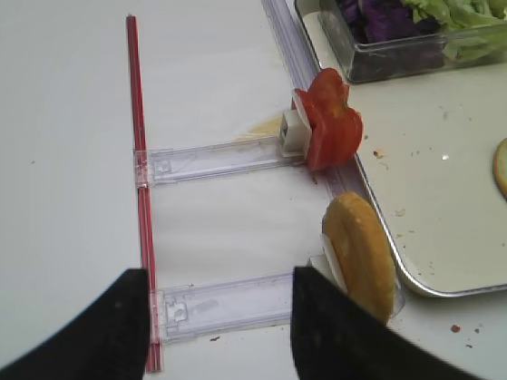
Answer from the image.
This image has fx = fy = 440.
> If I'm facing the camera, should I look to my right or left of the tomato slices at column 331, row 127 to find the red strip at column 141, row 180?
Right.
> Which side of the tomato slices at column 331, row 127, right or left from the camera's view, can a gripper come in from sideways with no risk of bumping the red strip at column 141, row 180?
Right.
